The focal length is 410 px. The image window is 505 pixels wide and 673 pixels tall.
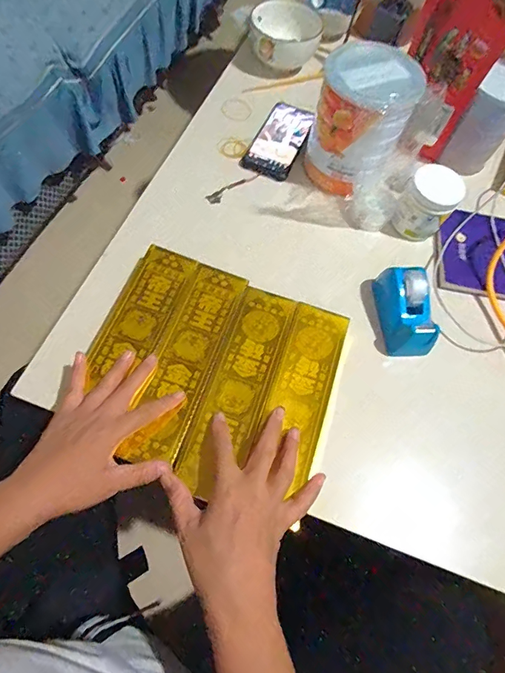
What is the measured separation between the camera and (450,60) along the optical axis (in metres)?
0.593

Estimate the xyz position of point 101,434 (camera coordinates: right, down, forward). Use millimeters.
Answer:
(-143, 93, 388)

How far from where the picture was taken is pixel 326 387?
0.465 metres

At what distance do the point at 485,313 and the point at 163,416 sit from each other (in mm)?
463

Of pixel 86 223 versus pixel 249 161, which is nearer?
pixel 249 161

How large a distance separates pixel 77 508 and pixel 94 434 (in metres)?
0.066

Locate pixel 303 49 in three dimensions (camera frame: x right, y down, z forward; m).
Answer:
(0.088, -0.500, 0.713)

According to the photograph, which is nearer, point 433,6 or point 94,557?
point 94,557

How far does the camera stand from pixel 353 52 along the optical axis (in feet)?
1.748

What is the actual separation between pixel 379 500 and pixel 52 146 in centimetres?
105.0

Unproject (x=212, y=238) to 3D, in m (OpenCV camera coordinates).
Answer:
(-0.058, -0.142, 0.594)

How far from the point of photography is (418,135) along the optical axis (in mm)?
668

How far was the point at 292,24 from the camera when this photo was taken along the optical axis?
799 mm

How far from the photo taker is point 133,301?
1.617 feet

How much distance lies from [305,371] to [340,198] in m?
0.328

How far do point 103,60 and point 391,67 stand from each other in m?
0.795

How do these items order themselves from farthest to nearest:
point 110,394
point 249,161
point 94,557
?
point 249,161 → point 94,557 → point 110,394

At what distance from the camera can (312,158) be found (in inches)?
24.27

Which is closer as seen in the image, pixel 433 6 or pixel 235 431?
pixel 235 431

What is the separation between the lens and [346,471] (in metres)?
0.566

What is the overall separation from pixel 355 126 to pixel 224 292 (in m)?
0.279

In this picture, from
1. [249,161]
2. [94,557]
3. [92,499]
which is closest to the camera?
[92,499]

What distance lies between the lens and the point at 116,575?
48.9 centimetres
